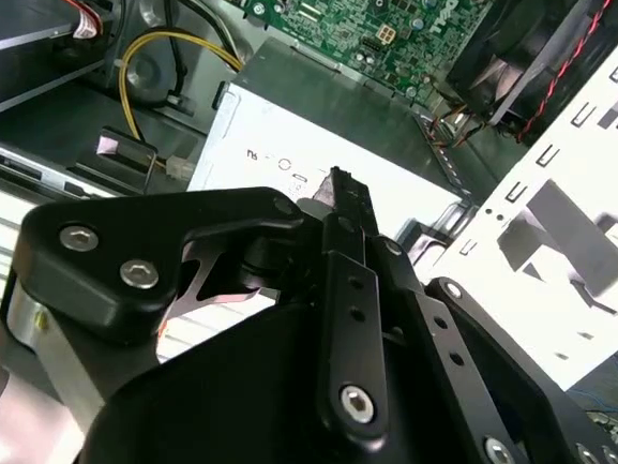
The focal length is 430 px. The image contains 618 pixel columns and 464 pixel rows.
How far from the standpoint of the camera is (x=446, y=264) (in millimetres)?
231

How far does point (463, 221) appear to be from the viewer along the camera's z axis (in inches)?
8.86

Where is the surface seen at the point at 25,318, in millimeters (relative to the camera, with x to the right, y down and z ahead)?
(-52, 16, 77)

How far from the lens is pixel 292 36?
0.319 meters

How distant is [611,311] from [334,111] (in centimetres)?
42.8

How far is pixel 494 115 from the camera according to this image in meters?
0.197

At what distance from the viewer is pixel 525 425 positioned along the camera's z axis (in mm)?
87

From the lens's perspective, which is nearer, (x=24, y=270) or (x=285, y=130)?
(x=24, y=270)

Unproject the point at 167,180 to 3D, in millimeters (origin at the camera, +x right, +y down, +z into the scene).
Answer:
(-92, -34, 275)

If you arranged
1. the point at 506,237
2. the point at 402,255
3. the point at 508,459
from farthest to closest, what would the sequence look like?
1. the point at 506,237
2. the point at 402,255
3. the point at 508,459

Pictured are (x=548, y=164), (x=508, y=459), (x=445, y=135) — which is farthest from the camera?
(x=445, y=135)

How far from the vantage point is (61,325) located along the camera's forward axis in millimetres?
71

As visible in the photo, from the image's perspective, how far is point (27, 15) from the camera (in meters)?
0.242

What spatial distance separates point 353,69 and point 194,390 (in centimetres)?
30.6

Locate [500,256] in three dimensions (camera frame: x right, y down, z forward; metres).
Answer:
(0.197, 0.025, 0.433)

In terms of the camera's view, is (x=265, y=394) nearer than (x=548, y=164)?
Yes

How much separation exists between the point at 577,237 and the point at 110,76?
386 mm

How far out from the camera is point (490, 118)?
20.0 centimetres

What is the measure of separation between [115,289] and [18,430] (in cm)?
43.2

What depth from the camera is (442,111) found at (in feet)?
1.019

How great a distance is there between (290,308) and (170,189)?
20.2 cm

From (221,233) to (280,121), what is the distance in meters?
0.122

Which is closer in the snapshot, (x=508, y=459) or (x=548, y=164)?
(x=508, y=459)
